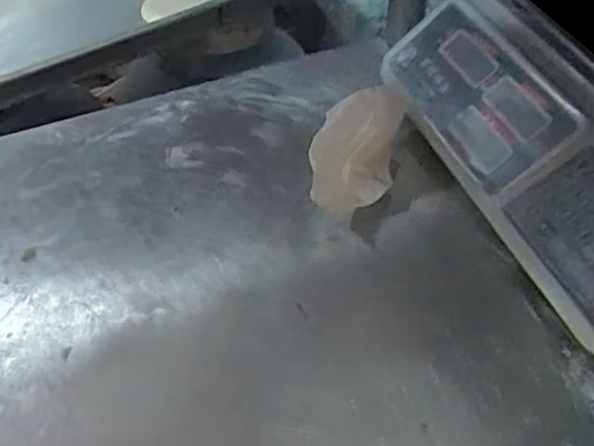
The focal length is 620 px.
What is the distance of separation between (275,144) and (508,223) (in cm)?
21.2

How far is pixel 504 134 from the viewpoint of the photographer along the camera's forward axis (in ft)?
1.57

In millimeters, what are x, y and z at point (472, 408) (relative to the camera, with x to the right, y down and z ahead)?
(111, 118, 394)

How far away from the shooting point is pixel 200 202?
1.713ft

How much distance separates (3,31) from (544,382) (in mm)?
715

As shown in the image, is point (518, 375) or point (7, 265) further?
point (7, 265)

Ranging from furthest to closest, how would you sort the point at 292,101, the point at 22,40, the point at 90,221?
the point at 22,40 → the point at 292,101 → the point at 90,221

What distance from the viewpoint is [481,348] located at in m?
0.42

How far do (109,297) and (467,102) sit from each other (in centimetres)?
32.2

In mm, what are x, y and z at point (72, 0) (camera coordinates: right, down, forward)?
(-282, -279, 781)

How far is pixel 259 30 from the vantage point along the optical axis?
2.783ft

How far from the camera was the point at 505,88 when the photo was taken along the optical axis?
488 millimetres

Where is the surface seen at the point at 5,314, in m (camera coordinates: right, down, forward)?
(-0.215, 0.068, 0.460)

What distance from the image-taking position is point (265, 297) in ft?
1.50

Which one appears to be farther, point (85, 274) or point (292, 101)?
point (292, 101)

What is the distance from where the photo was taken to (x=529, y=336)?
0.42m

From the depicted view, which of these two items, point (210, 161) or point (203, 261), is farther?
point (210, 161)

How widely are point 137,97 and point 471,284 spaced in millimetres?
372

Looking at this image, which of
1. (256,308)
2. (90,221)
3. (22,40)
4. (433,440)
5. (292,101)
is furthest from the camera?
(22,40)

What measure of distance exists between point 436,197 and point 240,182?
0.16 m

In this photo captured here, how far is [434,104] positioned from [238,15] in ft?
1.24

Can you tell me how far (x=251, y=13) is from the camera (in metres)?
0.80

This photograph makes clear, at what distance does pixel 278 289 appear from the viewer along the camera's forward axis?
45.9cm
